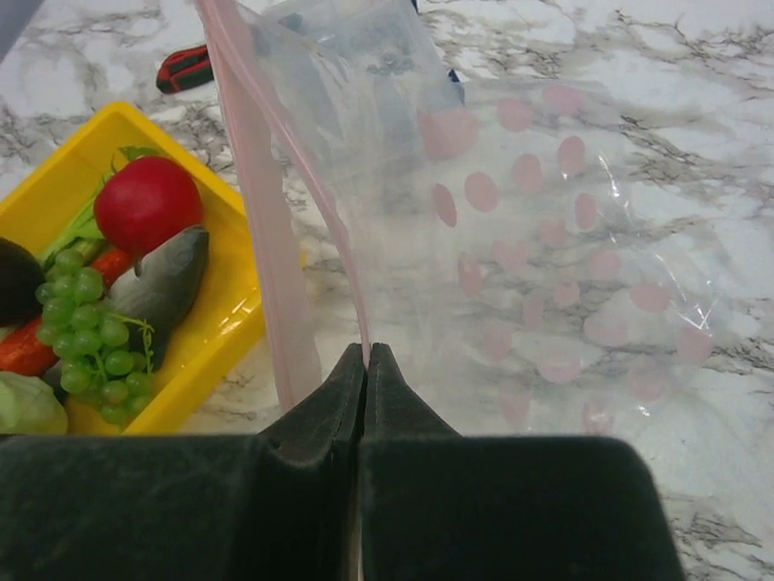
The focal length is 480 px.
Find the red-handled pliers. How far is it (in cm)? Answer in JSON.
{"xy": [186, 69], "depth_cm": 47.3}
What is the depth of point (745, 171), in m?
0.374
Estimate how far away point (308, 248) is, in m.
0.407
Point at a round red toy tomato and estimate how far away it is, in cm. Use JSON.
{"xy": [149, 202], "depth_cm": 36.0}
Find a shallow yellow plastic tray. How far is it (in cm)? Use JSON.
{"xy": [22, 223], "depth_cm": 40.4}
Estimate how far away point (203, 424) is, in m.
0.371
